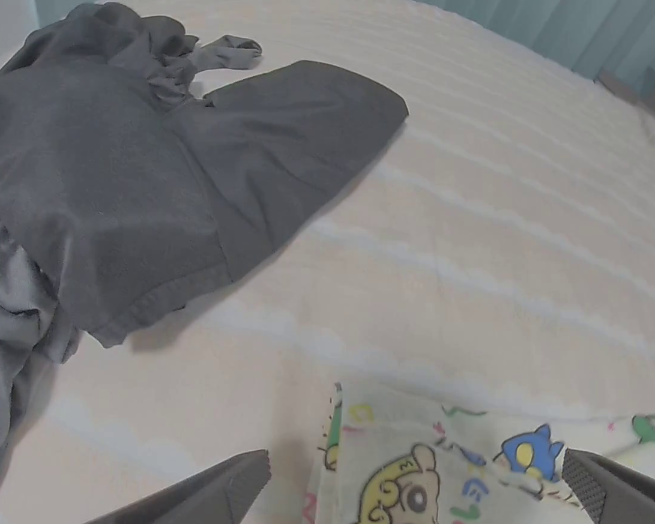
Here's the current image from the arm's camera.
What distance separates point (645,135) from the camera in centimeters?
Roughly 53.0 centimetres.

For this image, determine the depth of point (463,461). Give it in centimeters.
Close to 9.5 centimetres.

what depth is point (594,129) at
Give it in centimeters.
About 44.5 centimetres from the camera.

